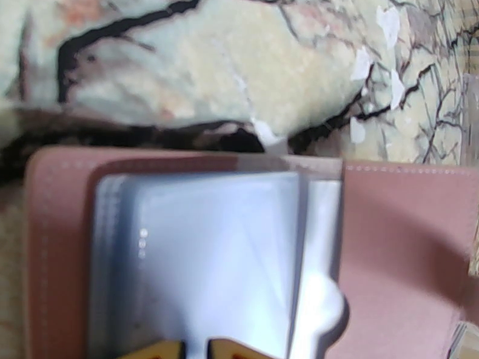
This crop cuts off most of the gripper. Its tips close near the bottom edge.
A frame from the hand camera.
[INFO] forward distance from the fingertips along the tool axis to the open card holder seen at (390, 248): 2.8 cm
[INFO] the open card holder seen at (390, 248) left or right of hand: right
